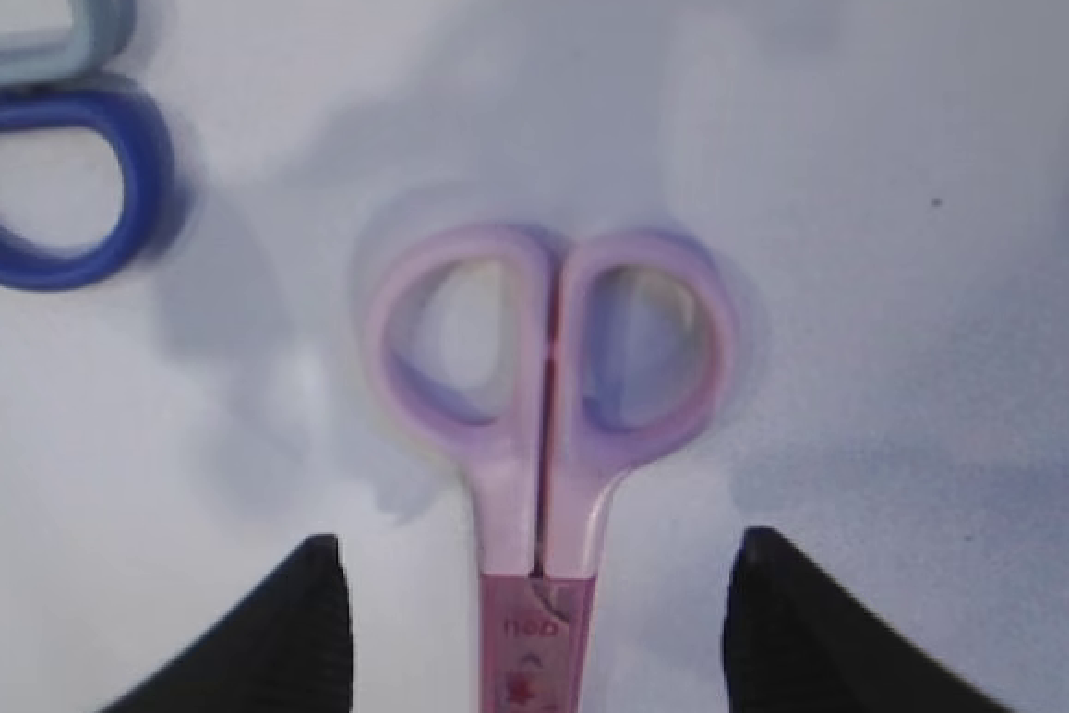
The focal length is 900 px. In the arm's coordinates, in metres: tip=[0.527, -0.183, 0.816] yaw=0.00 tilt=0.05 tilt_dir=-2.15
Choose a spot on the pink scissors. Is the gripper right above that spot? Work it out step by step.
Pink scissors: at (543, 455)
Spot straight below the gripper: (536, 480)
Error right in the image ≈ 0.002 m
Error up in the image ≈ 0.004 m
Image right, in the arm's axes = (cos(yaw), sin(yaw)) = (cos(0.00), sin(0.00)) = (1.000, 0.000)
Image up, in the arm's axes = (-sin(yaw), cos(yaw)) = (0.000, 1.000)
Move = error right * image right + error up * image up = 0.002 * (1.000, 0.000) + 0.004 * (0.000, 1.000) = (0.002, 0.004) m
Target = tip + move = (0.527, -0.183) + (0.002, 0.004) = (0.529, -0.179) m
Distance to move = sqrt(0.002^2 + 0.004^2) = 0.004 m
Lined up (within 0.02 m)? 0.004 < 0.02, so yes
